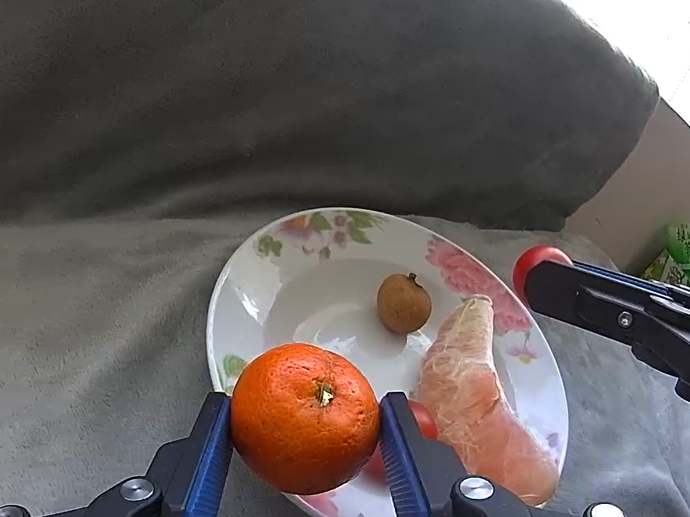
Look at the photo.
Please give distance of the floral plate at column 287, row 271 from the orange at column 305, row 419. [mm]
116 mm

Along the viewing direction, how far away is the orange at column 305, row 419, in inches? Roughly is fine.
4 in

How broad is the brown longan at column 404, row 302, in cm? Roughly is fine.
3 cm

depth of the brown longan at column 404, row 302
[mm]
216 mm

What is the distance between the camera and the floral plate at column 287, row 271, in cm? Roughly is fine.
21 cm

